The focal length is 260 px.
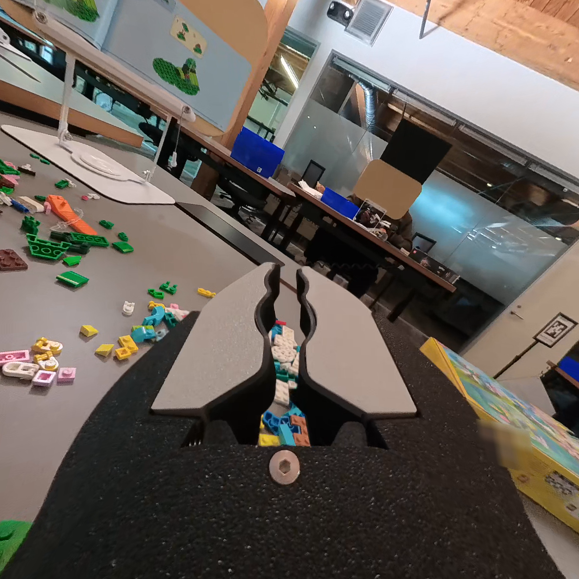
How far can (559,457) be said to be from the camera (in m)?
0.325

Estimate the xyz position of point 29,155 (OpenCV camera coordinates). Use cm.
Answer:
(-37.8, -19.4, 36.9)

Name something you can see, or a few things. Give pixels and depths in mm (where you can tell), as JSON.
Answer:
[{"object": "orange brick separator", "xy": [69, 212], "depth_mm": 295}, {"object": "yellow set box", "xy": [532, 449]}, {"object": "white stand", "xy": [88, 165], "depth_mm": 432}]

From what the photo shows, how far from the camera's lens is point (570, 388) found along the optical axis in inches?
76.97

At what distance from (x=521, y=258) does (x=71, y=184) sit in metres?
4.317

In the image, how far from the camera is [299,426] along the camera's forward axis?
217 millimetres

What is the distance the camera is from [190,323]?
0.088 metres

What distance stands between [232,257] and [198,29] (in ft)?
1.201

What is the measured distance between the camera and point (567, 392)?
78.56 inches

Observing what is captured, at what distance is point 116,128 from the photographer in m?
0.623

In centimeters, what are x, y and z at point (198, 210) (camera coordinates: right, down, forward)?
(-20.5, -17.7, 57.4)

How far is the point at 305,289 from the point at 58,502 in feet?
0.281

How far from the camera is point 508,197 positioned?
3200mm

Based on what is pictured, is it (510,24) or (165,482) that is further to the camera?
(510,24)

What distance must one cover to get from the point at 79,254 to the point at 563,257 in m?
4.376

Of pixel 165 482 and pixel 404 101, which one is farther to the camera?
pixel 404 101

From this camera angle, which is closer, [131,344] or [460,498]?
[460,498]

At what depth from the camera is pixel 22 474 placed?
0.387 ft
